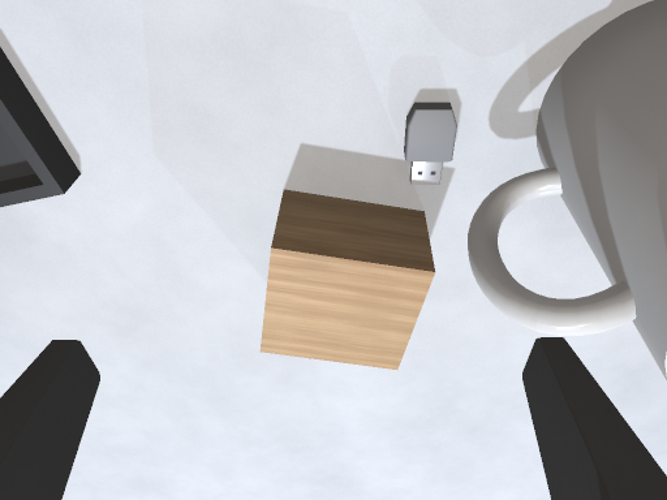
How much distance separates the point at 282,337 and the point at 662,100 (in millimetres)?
158

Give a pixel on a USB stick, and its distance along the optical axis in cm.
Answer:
(429, 139), 19.0 cm

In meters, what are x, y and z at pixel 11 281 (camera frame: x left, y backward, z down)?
(0.166, -0.259, 0.016)

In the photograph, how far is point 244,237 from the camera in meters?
0.235

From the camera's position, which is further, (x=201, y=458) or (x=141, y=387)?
(x=201, y=458)

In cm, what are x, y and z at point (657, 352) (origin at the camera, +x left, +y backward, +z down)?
(-7.7, -12.0, 2.4)

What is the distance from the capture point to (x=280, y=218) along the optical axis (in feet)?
0.660

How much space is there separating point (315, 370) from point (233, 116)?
0.525 feet

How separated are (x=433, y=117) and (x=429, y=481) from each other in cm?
29.1

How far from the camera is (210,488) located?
1.292 ft

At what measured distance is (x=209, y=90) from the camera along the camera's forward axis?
19.1 centimetres

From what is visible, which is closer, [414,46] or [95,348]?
[414,46]

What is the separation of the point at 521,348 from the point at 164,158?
0.208 meters

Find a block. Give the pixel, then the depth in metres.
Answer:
(345, 280), 0.195 metres

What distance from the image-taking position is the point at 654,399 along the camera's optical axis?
301 millimetres

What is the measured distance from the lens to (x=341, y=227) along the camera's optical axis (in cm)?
20.3

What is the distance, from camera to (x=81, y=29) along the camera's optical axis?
0.587 ft

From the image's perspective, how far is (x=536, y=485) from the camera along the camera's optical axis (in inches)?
14.59

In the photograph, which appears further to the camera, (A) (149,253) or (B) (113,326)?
(B) (113,326)
